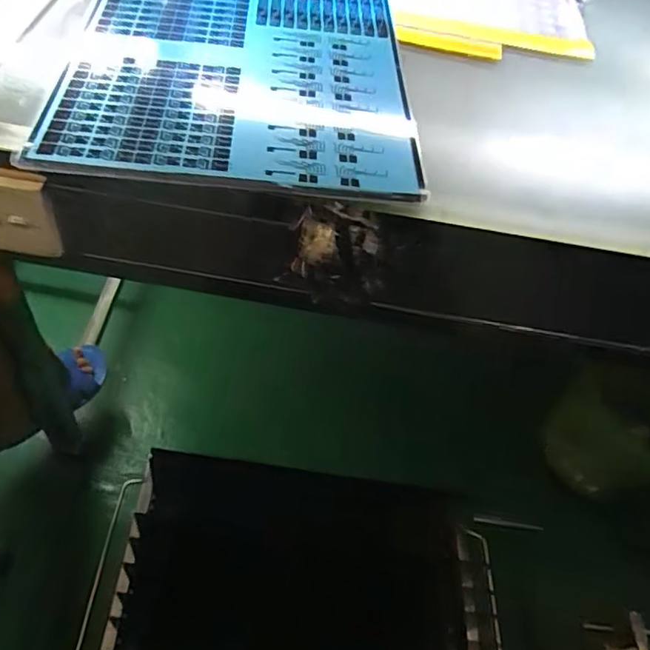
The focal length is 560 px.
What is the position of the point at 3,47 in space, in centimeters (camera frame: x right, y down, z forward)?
(-52.1, -44.9, 83.9)

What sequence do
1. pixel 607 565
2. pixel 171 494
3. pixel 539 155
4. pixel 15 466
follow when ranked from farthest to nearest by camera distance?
pixel 15 466 > pixel 607 565 > pixel 171 494 > pixel 539 155

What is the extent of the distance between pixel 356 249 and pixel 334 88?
6.86 inches

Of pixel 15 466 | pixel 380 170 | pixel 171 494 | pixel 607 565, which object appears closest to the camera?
pixel 380 170

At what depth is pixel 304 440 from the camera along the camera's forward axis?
104.1 centimetres

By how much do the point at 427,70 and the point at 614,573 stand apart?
761 millimetres

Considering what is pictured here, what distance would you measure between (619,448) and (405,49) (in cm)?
73.4

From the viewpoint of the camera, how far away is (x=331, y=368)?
40.33 inches

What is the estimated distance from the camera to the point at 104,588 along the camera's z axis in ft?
2.506

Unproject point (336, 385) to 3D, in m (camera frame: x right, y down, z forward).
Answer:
(0.017, 0.107, 1.026)

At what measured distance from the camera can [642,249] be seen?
0.474 meters

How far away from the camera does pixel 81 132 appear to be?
435 mm

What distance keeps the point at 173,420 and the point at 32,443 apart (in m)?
0.264

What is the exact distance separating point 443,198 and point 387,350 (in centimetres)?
53.8

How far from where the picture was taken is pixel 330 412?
1030mm

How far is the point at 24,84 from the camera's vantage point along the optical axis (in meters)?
0.877

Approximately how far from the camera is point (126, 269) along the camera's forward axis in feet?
1.750

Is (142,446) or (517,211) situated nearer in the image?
(517,211)

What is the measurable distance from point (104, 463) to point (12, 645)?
1.014 ft

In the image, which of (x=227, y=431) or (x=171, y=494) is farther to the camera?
(x=227, y=431)

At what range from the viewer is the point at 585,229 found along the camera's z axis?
470 mm

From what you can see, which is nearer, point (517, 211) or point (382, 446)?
point (517, 211)

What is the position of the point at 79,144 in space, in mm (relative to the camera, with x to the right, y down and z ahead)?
(-196, -144, 423)
